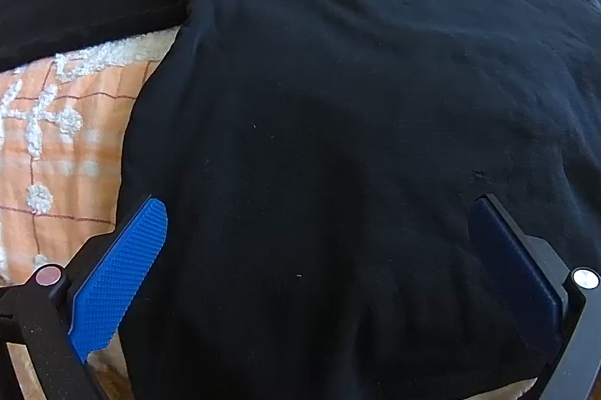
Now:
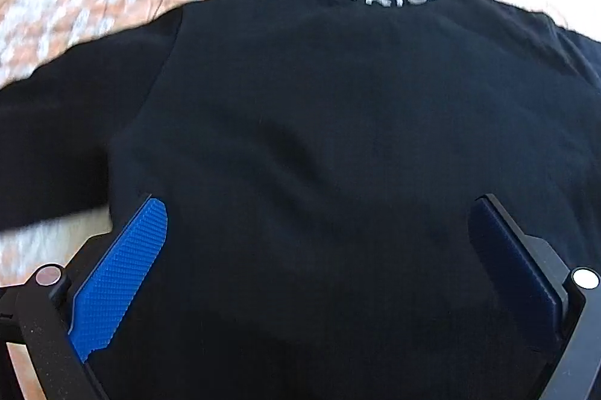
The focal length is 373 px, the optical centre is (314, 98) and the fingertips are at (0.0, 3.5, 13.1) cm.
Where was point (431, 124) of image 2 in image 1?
out of view
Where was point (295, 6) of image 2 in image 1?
out of view
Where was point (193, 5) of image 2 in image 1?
out of view
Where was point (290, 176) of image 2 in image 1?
[338, 7]
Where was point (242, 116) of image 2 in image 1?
out of view
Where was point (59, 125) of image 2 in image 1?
out of view
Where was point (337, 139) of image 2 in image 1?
out of view
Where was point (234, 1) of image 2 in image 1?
out of view
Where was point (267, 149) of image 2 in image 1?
out of view
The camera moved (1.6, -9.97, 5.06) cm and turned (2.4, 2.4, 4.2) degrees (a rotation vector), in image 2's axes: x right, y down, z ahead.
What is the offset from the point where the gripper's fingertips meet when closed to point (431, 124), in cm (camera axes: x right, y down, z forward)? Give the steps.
Match in image 1: out of view, so can't triangulate
Depth ~ 24.2 cm
Right of the camera ~ 7.9 cm
Down from the camera ~ 1.8 cm
Offset = (right, down, depth) - fingertips = (7.9, 1.8, 24.2) - (0.0, 3.5, 13.1) = (7.9, -1.7, 11.1) cm
Between the fingers? no
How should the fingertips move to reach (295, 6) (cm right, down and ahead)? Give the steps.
Match in image 1: out of view, so can't triangulate
Depth ~ 30.4 cm
Right of the camera = (x - centre x) * depth / focal length = (295 - 314) * 30.4 / 373 = -1.5 cm
Down from the camera = (y - centre y) * depth / focal length = (6 - 98) * 30.4 / 373 = -7.5 cm
Offset = (right, down, depth) - fingertips = (-1.5, -7.5, 30.4) - (0.0, 3.5, 13.1) = (-1.5, -11.0, 17.3) cm
Between the fingers? no
